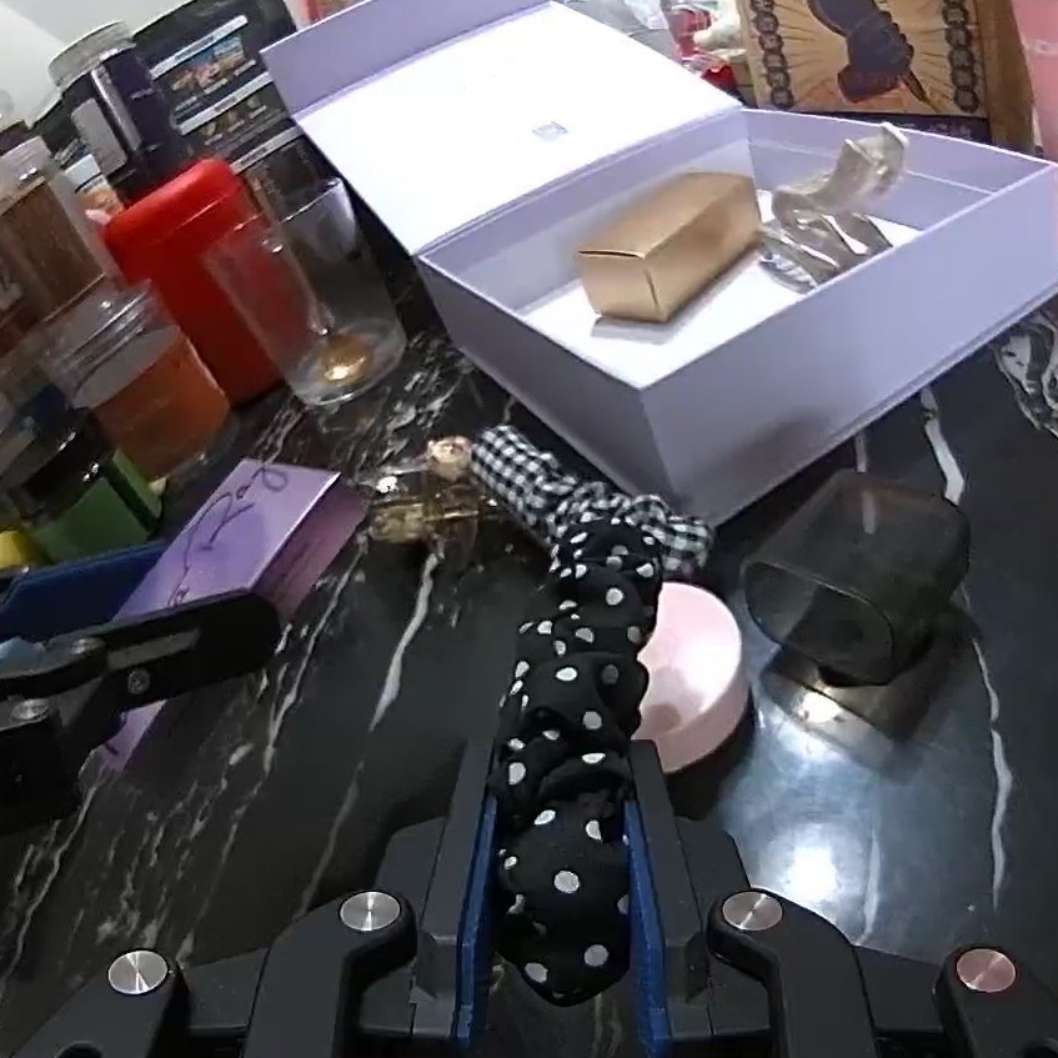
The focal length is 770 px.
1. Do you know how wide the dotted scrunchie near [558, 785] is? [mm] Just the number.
20
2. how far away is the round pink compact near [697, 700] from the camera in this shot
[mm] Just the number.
177
